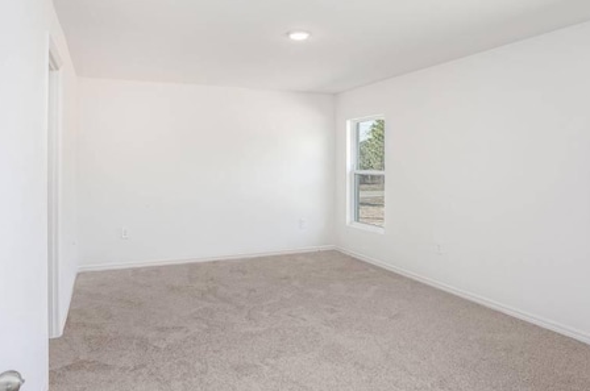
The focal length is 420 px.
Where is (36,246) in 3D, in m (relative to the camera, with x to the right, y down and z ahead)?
(-1.23, 0.24, 1.97)

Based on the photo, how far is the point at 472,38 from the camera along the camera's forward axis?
338 cm

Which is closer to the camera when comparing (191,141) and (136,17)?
(136,17)

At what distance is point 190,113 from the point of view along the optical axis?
5282 mm

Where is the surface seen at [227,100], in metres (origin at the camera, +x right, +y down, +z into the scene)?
(-0.91, -1.27, 5.46)

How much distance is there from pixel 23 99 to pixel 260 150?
13.4 ft

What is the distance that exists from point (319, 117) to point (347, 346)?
3763mm

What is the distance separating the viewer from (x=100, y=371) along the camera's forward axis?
2581 millimetres

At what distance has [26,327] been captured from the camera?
180 cm

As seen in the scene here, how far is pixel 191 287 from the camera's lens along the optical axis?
431 centimetres

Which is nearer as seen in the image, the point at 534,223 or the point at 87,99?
the point at 534,223

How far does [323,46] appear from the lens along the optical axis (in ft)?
11.7

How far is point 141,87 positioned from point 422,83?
3309mm

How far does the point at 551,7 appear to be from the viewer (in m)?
2.69

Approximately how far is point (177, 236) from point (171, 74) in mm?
2017

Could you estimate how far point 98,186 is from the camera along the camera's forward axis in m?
4.89

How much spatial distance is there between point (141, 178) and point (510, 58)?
4.15 metres

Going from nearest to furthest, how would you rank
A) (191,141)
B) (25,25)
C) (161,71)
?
(25,25)
(161,71)
(191,141)

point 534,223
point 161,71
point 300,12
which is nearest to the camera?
point 300,12

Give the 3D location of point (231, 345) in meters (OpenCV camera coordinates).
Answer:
(-0.45, 1.04, 2.99)

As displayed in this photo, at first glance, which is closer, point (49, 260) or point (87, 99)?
point (49, 260)

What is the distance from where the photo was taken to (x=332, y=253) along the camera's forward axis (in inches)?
235

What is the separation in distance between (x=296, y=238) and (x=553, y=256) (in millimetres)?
3350
